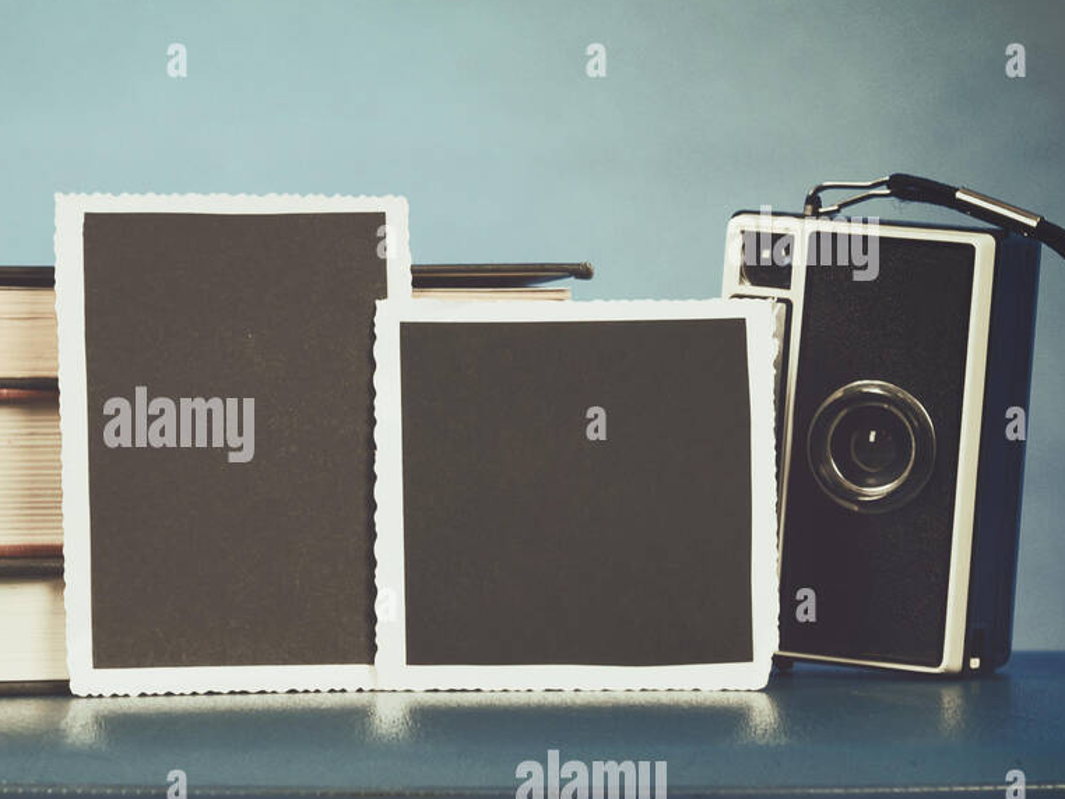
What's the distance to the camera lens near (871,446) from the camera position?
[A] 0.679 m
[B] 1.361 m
A
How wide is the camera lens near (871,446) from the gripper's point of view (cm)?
2.9 cm.
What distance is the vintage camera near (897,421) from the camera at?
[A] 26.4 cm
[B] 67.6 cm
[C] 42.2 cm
B
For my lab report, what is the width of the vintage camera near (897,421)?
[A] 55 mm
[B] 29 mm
A
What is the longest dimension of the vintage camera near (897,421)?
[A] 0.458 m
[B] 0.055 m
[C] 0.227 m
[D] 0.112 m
D
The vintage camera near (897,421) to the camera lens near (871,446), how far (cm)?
0.8 cm.
